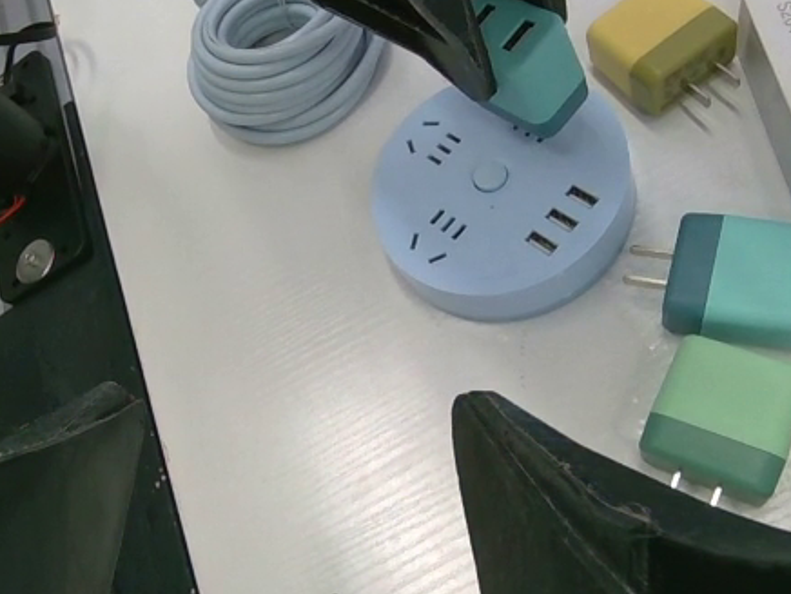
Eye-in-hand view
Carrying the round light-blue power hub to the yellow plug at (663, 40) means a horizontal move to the right in the frame.
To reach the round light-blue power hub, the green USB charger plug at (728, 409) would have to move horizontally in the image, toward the left.
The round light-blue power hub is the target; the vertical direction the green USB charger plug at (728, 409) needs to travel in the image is up.
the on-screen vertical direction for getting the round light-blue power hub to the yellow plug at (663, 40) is up
